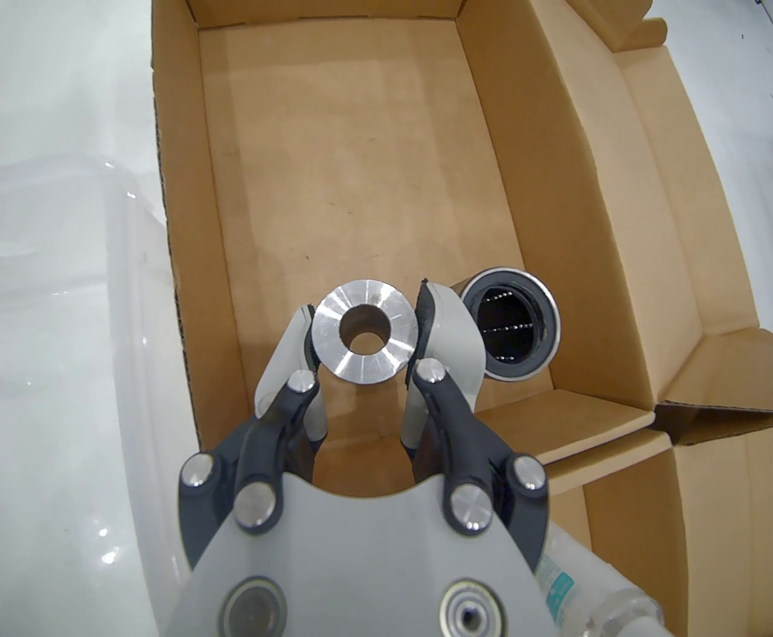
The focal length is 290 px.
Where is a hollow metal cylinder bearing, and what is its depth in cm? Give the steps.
Location: (366, 306)
Opposite edges: (311, 332), (417, 332)
Span in pixels = 417 - 311 = 106 px
True span ~ 3.9 cm
Distance = focal length * true span / span in pixels = 290 * 3.9 / 106 = 10.7 cm
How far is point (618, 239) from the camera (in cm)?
14.7
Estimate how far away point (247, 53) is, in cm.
19.8
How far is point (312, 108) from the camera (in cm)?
20.0
